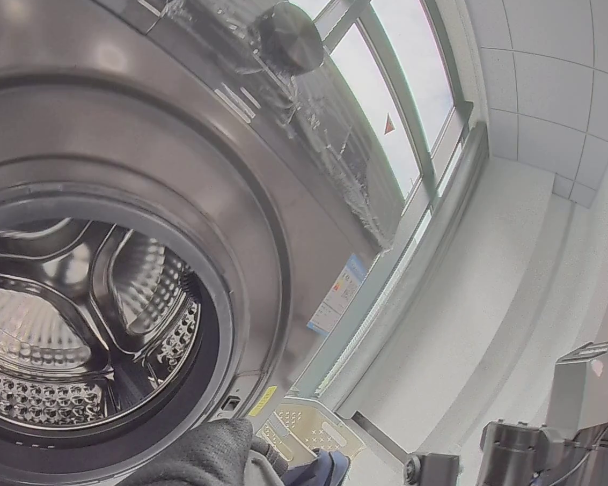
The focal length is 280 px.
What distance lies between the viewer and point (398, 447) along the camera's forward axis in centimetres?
185.4

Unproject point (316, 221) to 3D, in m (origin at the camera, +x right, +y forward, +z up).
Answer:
(0.014, 0.301, 0.022)

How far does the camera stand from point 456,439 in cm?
186.7

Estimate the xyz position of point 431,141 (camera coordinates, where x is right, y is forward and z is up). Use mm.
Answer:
(1007, 2166, 800)

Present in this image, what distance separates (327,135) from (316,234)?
0.331 ft

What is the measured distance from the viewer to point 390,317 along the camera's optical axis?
2102 mm

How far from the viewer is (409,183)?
2.108 meters

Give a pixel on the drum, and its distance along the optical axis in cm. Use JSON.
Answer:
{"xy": [59, 325], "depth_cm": 35.4}

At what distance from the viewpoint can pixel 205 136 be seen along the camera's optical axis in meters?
0.196

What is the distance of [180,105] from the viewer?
17.3 centimetres

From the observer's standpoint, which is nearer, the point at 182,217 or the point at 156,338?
the point at 182,217

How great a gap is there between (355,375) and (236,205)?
2117 mm

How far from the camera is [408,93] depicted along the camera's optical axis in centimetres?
163.9

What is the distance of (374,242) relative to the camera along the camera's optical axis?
392 mm

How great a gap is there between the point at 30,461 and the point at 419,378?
2398mm

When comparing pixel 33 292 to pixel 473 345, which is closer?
pixel 33 292

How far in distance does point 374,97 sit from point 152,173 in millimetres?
1602

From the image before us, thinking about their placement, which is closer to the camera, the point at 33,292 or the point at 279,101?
the point at 279,101
